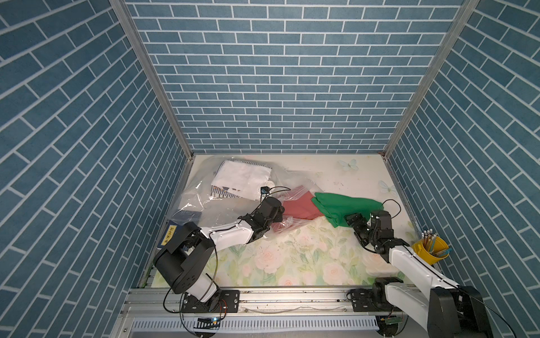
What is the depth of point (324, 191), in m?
1.05
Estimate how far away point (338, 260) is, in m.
0.85
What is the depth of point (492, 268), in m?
0.64
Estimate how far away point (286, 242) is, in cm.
89.3
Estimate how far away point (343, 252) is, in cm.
86.8
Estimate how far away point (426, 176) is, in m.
0.94
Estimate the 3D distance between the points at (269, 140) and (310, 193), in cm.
39.4
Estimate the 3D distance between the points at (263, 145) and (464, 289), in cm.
101.3
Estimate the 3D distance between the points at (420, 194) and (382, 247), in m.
0.50
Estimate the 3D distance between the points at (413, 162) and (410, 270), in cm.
69.2
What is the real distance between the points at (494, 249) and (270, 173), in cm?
86.2
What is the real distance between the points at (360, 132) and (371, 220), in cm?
59.7
